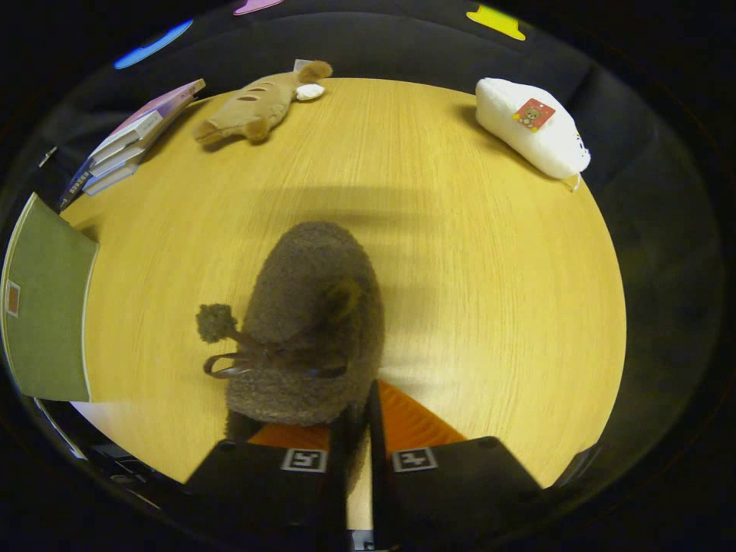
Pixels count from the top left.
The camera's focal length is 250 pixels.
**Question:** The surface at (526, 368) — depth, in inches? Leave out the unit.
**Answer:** 6.8

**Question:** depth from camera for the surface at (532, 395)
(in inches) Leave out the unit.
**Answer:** 6.4

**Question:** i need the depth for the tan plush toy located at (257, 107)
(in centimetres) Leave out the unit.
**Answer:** 23.1

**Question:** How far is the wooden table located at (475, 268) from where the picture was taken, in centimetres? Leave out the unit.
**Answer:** 20.7

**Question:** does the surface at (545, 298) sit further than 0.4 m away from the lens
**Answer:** No

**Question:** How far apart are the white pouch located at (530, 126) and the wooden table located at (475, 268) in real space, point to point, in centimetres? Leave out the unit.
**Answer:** 19.4

